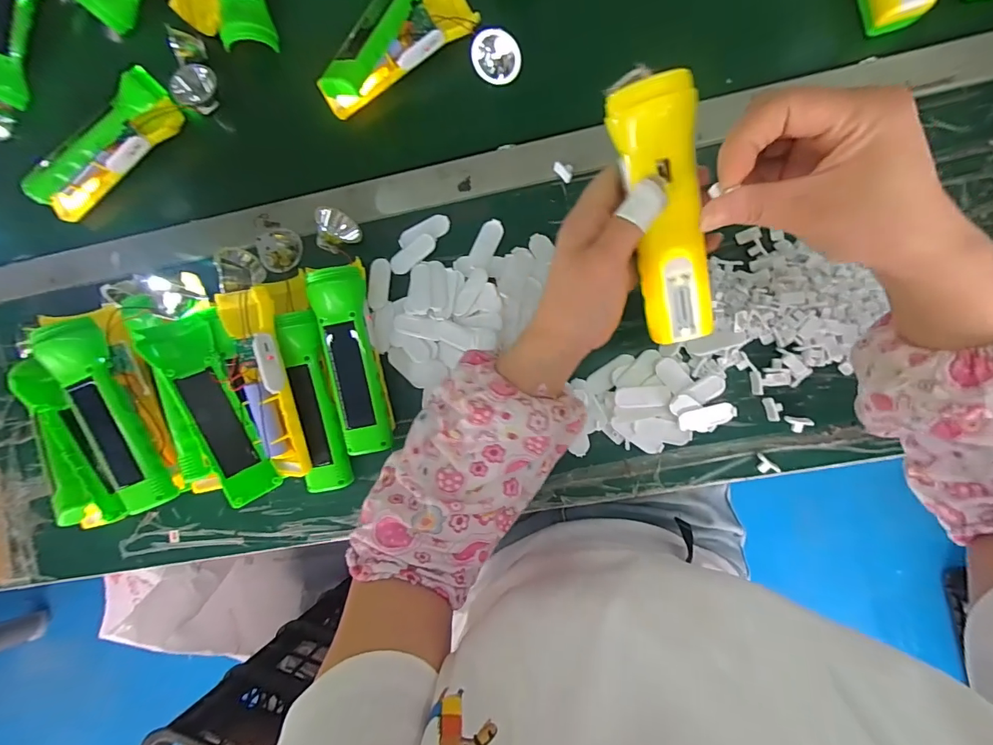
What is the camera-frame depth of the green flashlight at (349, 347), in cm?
39.5
